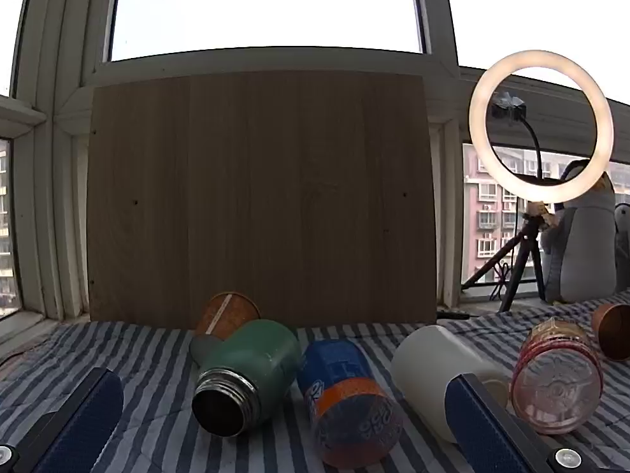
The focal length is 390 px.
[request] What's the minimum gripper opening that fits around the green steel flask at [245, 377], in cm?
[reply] About 7.0 centimetres.
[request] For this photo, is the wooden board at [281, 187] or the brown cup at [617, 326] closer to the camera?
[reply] The brown cup.
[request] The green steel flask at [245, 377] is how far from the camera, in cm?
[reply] About 29.4 centimetres.
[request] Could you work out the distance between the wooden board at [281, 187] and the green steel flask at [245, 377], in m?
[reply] About 0.333 metres.
